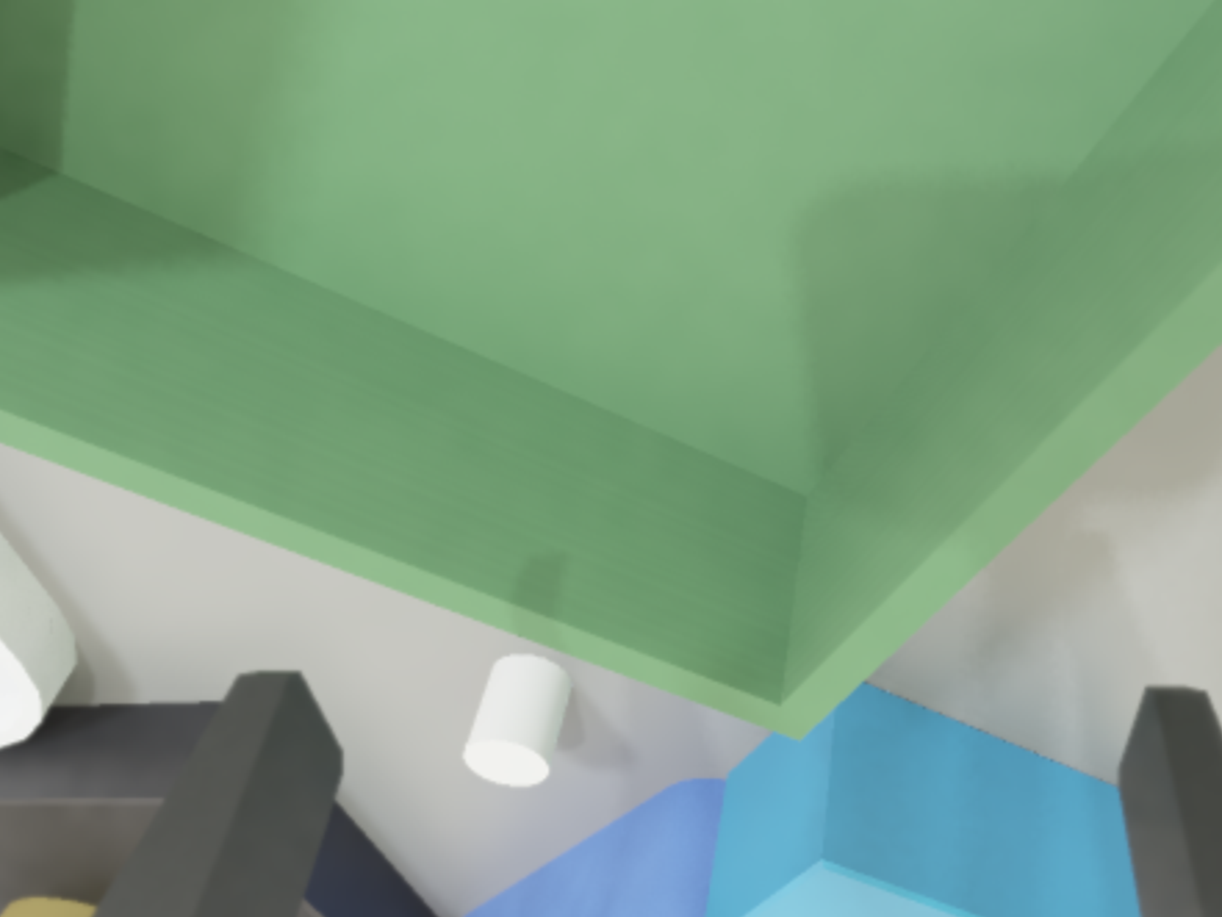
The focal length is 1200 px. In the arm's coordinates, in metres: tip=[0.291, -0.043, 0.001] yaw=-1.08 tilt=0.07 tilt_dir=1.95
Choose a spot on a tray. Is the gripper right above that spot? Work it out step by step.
Tray: at (90, 843)
Spot straight below the gripper: (810, 187)
Gap right in the image ≈ -0.220 m
Gap up in the image ≈ -0.237 m
Image right, in the arm's axes = (cos(yaw), sin(yaw)) = (cos(-1.08), sin(-1.08)) = (0.471, -0.882)
Image up, in the arm's axes = (-sin(yaw), cos(yaw)) = (0.882, 0.471)
Move = gap right * image right + gap up * image up = -0.220 * (0.471, -0.882) + (-0.237) * (0.882, 0.471) = (-0.313, 0.082) m
Goal = tip + move = (0.291, -0.043) + (-0.313, 0.082) = (-0.022, 0.039) m
Length of the move = sqrt((-0.313)^2 + 0.082^2) = 0.324 m
Lined up (within 0.02 m)? 0.324 >= 0.02, so no
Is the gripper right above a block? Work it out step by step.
Block: at (915, 840)
Spot straight below the gripper: (810, 187)
Gap right in the image ≈ 0.023 m
Gap up in the image ≈ -0.133 m
Image right, in the arm's axes = (cos(yaw), sin(yaw)) = (cos(-1.08), sin(-1.08)) = (0.471, -0.882)
Image up, in the arm's axes = (-sin(yaw), cos(yaw)) = (0.882, 0.471)
Move = gap right * image right + gap up * image up = 0.023 * (0.471, -0.882) + (-0.133) * (0.882, 0.471) = (-0.106, -0.083) m
Goal = tip + move = (0.291, -0.043) + (-0.106, -0.083) = (0.185, -0.126) m
Length of the move = sqrt((-0.106)^2 + (-0.083)^2) = 0.135 m
Lined up (within 0.02 m)? 0.135 >= 0.02, so no
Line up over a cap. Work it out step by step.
Cap: at (519, 721)
Spot straight below the gripper: (810, 187)
Gap right in the image ≈ -0.063 m
Gap up in the image ≈ -0.127 m
Image right, in the arm's axes = (cos(yaw), sin(yaw)) = (cos(-1.08), sin(-1.08)) = (0.471, -0.882)
Image up, in the arm's axes = (-sin(yaw), cos(yaw)) = (0.882, 0.471)
Move = gap right * image right + gap up * image up = -0.063 * (0.471, -0.882) + (-0.127) * (0.882, 0.471) = (-0.142, -0.004) m
Goal = tip + move = (0.291, -0.043) + (-0.142, -0.004) = (0.149, -0.047) m
Length of the move = sqrt((-0.142)^2 + (-0.004)^2) = 0.142 m
Lined up to begin with (within 0.02 m)? 0.142 >= 0.02, so no
